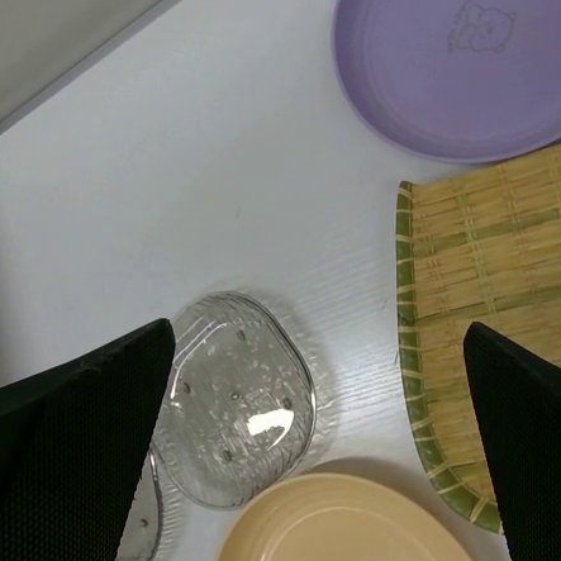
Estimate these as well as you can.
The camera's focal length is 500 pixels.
> Sideways, where's the lavender bowl near [503, 57] compared to the fingertips?
[A] 4.4 inches left [B] 4.4 inches right
B
> Along the line the hand is pointing, how far ahead of the fingertips does the lavender bowl near [503, 57] lie?
[A] 8.9 inches [B] 4.3 inches [C] 38.6 inches [D] 18.5 inches
A
